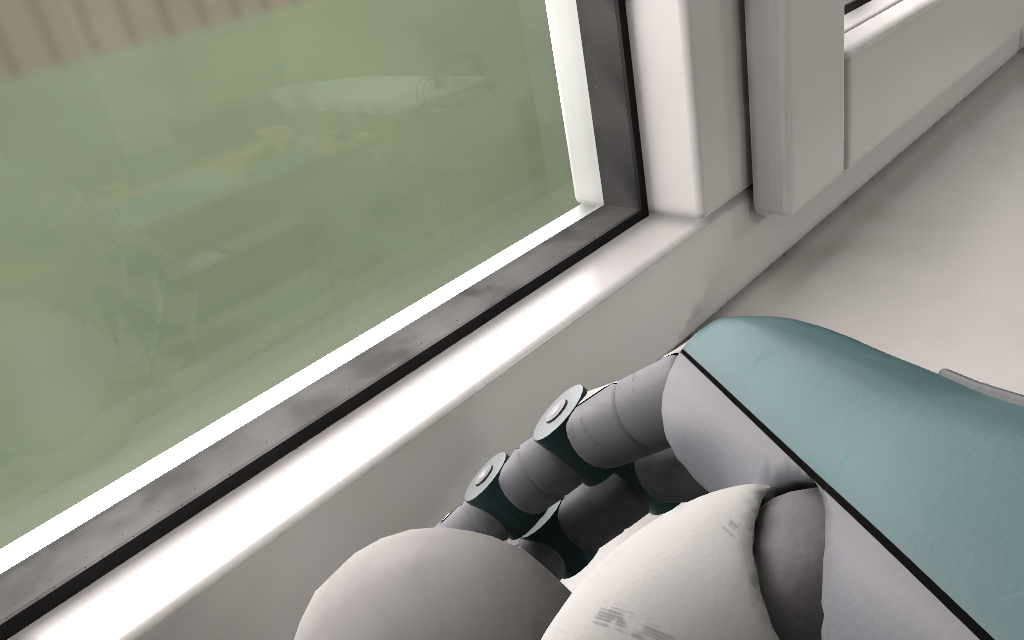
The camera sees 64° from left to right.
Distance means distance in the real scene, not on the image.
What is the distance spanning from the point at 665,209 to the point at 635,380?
0.237m

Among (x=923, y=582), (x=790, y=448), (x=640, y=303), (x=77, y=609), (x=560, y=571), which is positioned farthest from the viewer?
(x=640, y=303)

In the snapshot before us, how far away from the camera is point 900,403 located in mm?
84

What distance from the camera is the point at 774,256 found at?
1.381 feet

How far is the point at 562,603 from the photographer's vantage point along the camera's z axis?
6.02 inches

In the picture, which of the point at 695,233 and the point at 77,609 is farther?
the point at 695,233

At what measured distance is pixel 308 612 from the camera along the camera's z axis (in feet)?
0.517

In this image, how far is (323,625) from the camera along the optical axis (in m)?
0.149

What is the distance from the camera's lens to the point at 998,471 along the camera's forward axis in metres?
0.067

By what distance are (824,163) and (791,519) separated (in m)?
0.345

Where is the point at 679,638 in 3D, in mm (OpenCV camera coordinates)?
(16, 31, 80)

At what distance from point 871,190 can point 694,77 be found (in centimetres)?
20.6

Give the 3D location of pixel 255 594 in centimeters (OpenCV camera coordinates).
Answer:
(-7.1, 7.6, 22.6)

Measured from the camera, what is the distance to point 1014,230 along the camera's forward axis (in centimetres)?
40.9

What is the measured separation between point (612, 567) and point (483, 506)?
0.308ft

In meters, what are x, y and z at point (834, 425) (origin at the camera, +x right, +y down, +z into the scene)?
(0.035, 0.011, 0.087)

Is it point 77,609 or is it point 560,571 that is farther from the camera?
point 77,609

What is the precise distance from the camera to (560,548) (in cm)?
19.0

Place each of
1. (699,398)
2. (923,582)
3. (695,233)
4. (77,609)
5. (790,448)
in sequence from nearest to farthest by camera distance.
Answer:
1. (923,582)
2. (790,448)
3. (699,398)
4. (77,609)
5. (695,233)

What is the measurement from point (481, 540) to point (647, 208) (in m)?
0.250

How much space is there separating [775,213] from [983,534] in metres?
0.335

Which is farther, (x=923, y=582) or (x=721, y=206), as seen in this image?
(x=721, y=206)

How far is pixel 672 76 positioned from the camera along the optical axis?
339mm
